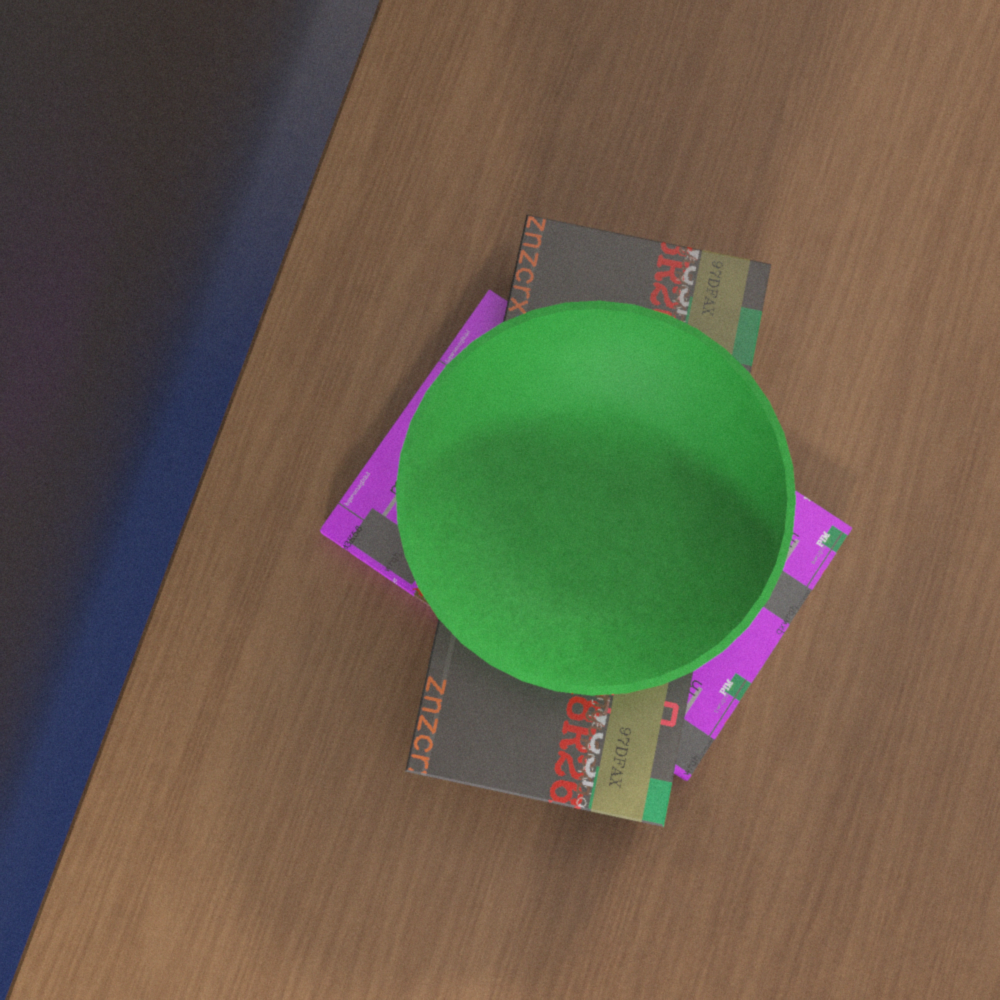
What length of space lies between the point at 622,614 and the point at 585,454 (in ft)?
0.199

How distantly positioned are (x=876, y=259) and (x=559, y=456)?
0.177 meters

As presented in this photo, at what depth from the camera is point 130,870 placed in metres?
0.647

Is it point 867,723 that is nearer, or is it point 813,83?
point 867,723

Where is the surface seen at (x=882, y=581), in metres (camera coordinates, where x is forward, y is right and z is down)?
(0.666, 0.154, 0.033)

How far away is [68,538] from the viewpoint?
59.4 cm

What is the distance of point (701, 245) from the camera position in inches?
27.15

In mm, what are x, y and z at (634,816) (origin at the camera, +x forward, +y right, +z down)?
(593, 48, 113)

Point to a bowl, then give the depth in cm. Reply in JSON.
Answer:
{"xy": [595, 497], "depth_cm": 60.8}

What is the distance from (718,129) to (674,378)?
0.498 feet

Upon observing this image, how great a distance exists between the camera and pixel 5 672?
1.881 feet

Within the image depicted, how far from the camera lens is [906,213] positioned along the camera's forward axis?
2.270 ft

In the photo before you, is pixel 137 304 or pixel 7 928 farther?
pixel 7 928

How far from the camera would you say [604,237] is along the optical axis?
24.74 inches

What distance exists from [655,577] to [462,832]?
5.24 inches

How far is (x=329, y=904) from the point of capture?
64.5 cm

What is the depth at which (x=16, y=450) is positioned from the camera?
51.2cm

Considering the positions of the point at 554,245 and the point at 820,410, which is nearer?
the point at 554,245
